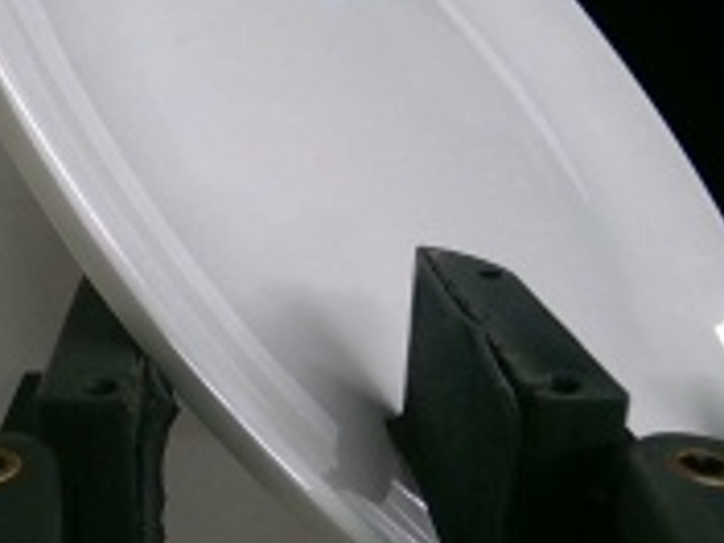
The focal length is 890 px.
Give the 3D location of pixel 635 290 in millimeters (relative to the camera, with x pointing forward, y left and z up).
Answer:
(206, -58, -4)

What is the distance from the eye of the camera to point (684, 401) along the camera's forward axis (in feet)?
0.621

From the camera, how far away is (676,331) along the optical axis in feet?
0.662

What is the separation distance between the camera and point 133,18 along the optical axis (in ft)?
0.455

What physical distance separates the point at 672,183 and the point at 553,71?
0.129 ft

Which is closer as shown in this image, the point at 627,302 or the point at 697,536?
the point at 697,536

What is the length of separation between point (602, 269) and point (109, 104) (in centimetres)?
12.6

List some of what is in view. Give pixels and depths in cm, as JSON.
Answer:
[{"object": "plate", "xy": [314, 100], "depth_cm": 17.2}]

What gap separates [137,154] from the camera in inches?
4.56

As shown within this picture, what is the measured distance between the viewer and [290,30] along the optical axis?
0.577 ft

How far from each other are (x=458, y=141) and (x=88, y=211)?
128 mm

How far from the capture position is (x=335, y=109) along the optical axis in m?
0.175

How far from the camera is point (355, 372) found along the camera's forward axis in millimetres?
127

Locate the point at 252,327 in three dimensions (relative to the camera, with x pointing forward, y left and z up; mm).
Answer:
(116, 15, -7)

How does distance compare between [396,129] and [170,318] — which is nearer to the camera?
[170,318]

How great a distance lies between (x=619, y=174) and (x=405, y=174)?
6.9 cm

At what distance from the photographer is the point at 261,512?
0.547 feet

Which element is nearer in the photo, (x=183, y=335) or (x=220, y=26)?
(x=183, y=335)
